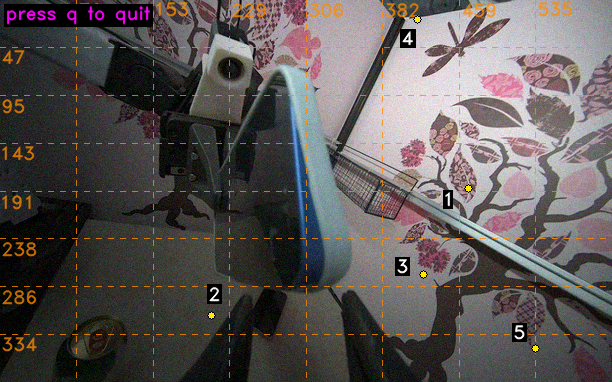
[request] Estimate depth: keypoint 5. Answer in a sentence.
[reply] The distance from the camera to keypoint 5 is 16.5 inches.
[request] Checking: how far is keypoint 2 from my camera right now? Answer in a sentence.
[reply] The estimated depth of keypoint 2 from the camera is 19.0 inches.
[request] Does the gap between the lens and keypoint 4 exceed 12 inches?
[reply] Yes.
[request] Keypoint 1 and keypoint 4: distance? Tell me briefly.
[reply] Straight-line distance, keypoint 1 to keypoint 4: 23.8 inches.
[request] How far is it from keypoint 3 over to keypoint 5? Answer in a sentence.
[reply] Taking depth into account, keypoint 3 and keypoint 5 are 8.7 inches apart.
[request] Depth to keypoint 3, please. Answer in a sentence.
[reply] Keypoint 3 is at a depth of 23.4 inches.
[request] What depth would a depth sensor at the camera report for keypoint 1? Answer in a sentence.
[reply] Keypoint 1 is at a depth of 21.7 inches.
